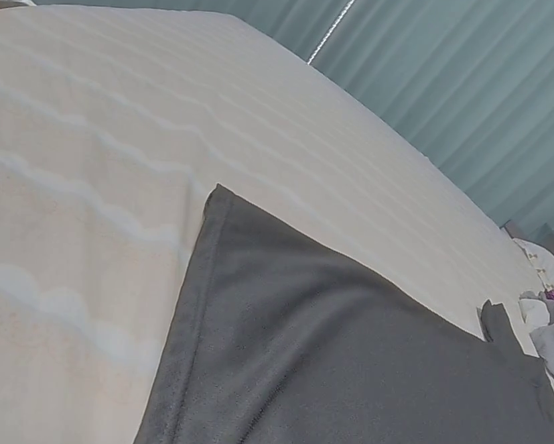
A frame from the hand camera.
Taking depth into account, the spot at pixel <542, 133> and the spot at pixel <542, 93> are 19 centimetres apart.
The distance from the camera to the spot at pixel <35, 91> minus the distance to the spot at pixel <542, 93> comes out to -115 centimetres.
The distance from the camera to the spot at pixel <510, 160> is 157 centimetres.
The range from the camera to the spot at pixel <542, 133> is 149 centimetres.
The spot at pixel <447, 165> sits 162 centimetres from the camera.
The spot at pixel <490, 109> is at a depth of 149 centimetres.
